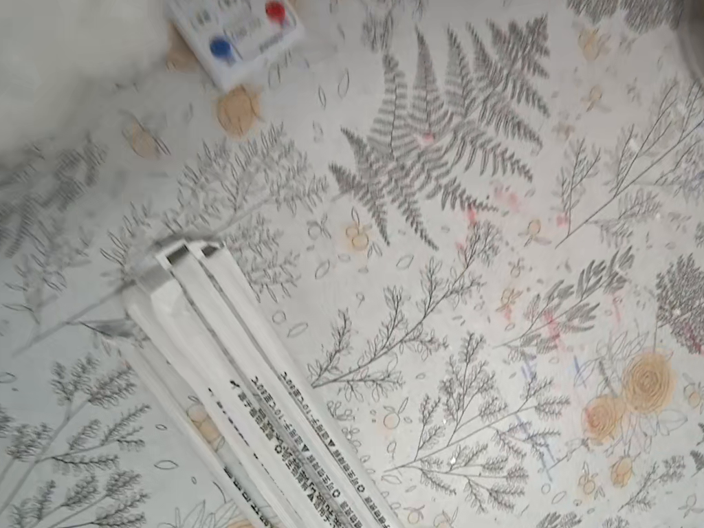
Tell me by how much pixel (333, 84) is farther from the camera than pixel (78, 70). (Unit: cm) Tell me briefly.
Around 7.3 cm, I think.
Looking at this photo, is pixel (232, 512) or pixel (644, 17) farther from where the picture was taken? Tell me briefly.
That's pixel (644, 17).
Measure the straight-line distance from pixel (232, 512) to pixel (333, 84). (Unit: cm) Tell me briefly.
The distance is about 21.0 cm.
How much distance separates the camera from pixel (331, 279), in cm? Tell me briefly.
I'd estimate 24.5 cm.
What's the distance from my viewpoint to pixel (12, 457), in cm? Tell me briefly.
It's about 21.6 cm away.
